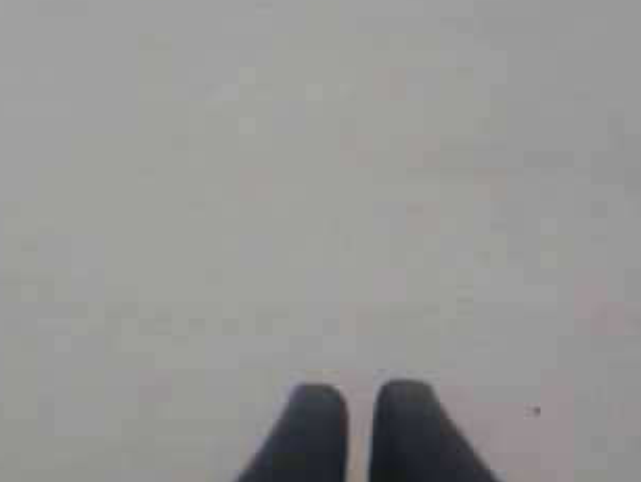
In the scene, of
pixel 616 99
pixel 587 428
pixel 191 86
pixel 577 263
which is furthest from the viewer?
pixel 191 86

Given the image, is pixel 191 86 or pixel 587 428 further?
pixel 191 86

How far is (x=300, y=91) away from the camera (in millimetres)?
472

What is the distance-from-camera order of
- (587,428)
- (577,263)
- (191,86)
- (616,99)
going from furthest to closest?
(191,86), (616,99), (577,263), (587,428)

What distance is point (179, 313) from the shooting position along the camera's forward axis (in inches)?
14.67

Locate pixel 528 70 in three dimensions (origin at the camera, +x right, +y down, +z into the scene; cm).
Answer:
(9.1, -7.4, 44.3)

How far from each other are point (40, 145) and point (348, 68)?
14.8 cm

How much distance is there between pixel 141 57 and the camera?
533mm

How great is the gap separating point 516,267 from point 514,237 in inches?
0.60

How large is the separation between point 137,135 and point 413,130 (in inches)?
5.16

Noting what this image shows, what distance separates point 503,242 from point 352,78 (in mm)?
140

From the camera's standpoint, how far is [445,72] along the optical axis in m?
0.46

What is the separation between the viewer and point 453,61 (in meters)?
0.46

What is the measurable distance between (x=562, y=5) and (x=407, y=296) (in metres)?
0.20

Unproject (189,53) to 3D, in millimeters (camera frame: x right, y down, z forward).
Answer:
(-66, -95, 525)

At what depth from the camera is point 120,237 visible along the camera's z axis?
0.42 metres

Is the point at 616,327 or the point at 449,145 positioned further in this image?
the point at 449,145

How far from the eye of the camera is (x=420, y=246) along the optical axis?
1.215ft

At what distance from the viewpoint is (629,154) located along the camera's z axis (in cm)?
38.3

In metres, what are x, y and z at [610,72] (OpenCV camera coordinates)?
(0.122, -0.071, 0.428)

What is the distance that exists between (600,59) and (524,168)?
7.9 cm

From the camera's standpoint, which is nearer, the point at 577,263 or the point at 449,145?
the point at 577,263

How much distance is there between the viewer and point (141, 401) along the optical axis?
1.127 feet
